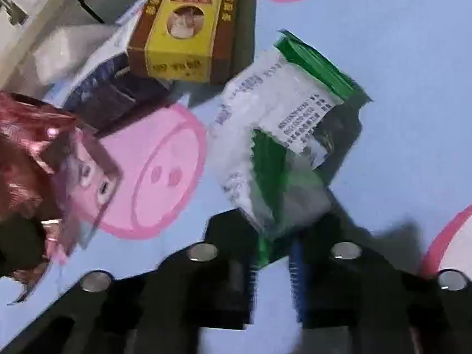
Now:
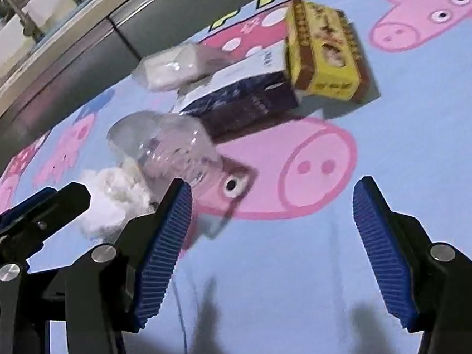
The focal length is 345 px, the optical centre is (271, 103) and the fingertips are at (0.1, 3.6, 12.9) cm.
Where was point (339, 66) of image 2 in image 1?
[185, 38]
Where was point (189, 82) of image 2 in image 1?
[73, 69]
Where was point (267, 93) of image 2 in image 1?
[120, 80]
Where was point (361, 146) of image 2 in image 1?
[211, 151]
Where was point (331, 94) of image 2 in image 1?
[181, 77]
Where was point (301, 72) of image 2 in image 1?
[130, 54]
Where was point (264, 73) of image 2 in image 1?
[111, 56]
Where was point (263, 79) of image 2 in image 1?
[112, 65]
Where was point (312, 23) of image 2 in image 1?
out of view
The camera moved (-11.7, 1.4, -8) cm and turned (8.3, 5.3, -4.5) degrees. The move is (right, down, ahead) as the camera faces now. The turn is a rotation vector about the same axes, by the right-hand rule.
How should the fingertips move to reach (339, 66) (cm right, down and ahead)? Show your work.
In image 1: (185, 38)
Lens distortion: small
Without the rotation = (185, 38) rotated by (-8.3, -5.3, 4.5) degrees = (156, 80)
Disparity in x = 156 - 339 = -183 px
Pixels from centre = 156 - 271 = -115 px
Depth = (focal length * move right - pixels from centre * move ahead) / disparity = (345 * (-11.7) - (-115) * (-8)) / (-183) = (-4036.5 - 920) / (-183) = -4956.5 / (-183) = 27.1 cm
Right of the camera ~ 5.5 cm
Down from the camera ~ -2.9 cm
Offset = (right, down, depth) - fingertips = (5.5, -2.9, 27.1) - (0.1, 3.6, 12.9) = (5.4, -6.5, 14.2) cm
Between the fingers? no
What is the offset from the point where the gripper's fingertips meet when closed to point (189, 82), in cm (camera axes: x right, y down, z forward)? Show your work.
In image 1: (73, 69)
Lens distortion: too large to triangulate
Depth by eye ~ 32.8 cm
Right of the camera = (x - centre x) * depth / focal length = (189 - 271) * 32.8 / 345 = -7.8 cm
Down from the camera = (y - centre y) * depth / focal length = (82 - 103) * 32.8 / 345 = -2.0 cm
Offset = (right, down, depth) - fingertips = (-7.8, -2.0, 32.8) - (0.1, 3.6, 12.9) = (-7.9, -5.6, 19.9) cm
Between the fingers? no
